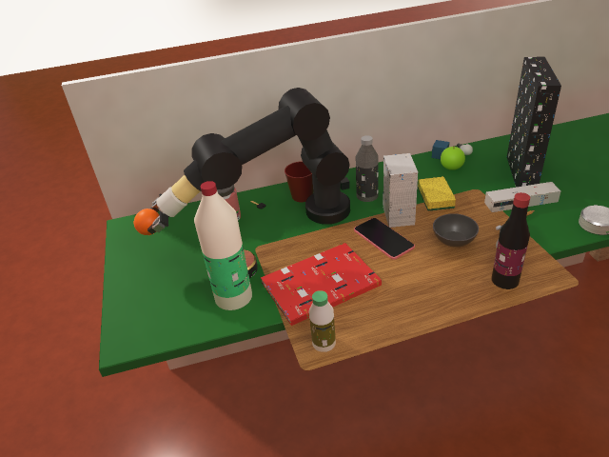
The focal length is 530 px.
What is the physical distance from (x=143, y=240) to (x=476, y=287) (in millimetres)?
866

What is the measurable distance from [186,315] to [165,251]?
252 mm

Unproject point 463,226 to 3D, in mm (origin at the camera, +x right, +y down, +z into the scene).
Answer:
(404, -6, 1350)

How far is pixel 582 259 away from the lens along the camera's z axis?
7.946ft

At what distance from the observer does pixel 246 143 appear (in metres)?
1.210

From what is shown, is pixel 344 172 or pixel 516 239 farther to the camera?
pixel 344 172

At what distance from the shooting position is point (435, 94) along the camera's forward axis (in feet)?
5.628

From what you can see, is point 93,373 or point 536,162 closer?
point 536,162

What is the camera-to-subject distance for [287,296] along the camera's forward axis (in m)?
1.207

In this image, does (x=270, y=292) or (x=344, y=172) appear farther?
(x=344, y=172)

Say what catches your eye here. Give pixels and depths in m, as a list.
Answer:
- sponge (436,193): 1.448 m
- book (320,274): 1.255 m
- bottle (512,245): 1.115 m
- cup (299,184): 1.475 m

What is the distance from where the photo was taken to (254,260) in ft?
4.229

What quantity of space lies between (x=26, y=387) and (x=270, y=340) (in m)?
0.993

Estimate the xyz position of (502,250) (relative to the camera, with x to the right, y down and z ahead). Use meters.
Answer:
(0.424, 0.048, 1.139)

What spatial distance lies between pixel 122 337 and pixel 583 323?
1.829m

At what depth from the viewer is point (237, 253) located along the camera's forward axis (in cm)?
113.1

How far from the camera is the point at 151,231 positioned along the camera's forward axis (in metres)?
1.248

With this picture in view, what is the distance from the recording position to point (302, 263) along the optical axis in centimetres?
129.3
